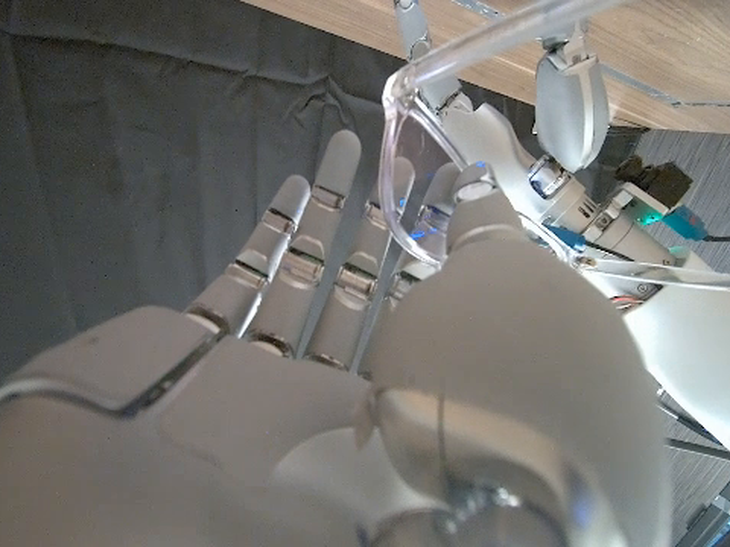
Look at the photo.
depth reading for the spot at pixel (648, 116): 612 mm
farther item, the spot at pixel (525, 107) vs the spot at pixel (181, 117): The spot at pixel (525, 107)
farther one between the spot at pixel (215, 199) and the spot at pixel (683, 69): The spot at pixel (215, 199)
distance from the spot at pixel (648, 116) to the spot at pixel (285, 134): 618 mm
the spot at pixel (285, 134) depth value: 551 mm
